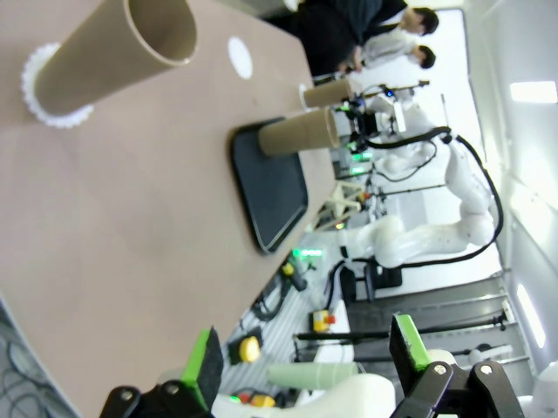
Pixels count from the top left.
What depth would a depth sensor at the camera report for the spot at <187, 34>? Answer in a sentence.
The image puts the spot at <187, 34> at a depth of 23.5 cm.
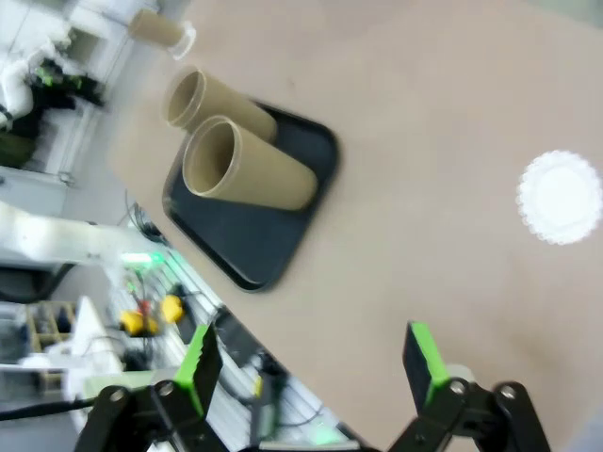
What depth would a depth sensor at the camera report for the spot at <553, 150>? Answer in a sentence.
The image puts the spot at <553, 150> at a depth of 29.3 cm.
